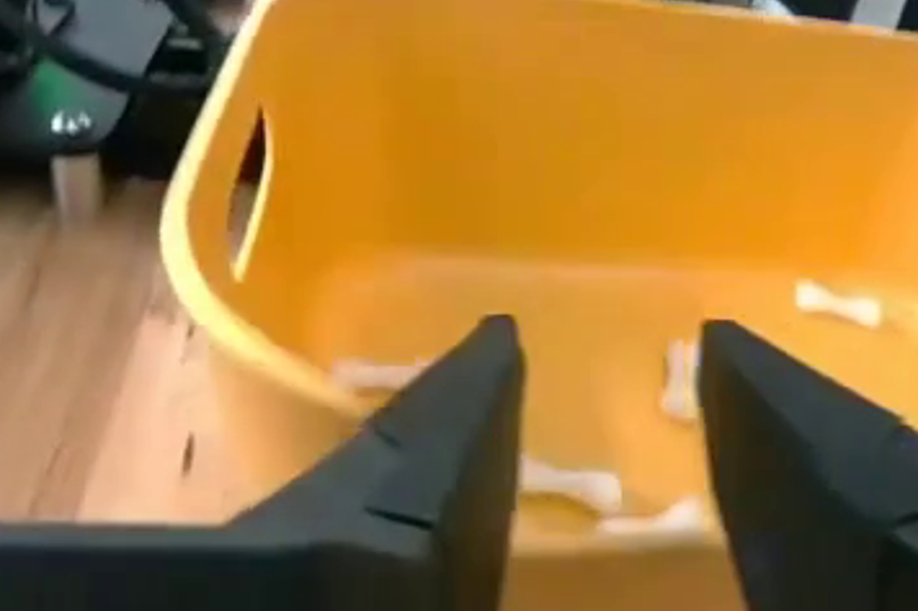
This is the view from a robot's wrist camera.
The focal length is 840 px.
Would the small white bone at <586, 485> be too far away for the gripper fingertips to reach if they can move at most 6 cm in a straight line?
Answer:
Yes
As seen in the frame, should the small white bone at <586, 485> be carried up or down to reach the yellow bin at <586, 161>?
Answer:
Up
